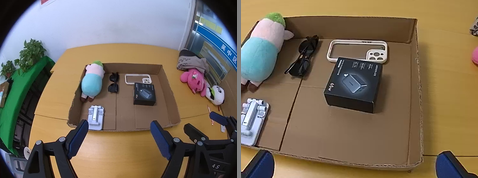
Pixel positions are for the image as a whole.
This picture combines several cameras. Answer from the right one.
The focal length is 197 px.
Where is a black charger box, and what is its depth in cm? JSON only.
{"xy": [354, 84], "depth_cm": 38.7}
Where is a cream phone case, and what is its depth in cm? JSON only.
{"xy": [358, 51], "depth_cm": 49.7}
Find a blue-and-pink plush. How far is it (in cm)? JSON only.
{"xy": [258, 56], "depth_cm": 39.7}
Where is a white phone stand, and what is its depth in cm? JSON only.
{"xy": [250, 121], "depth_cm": 37.4}
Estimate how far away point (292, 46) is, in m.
0.520
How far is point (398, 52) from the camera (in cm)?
49.3
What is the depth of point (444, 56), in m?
0.490
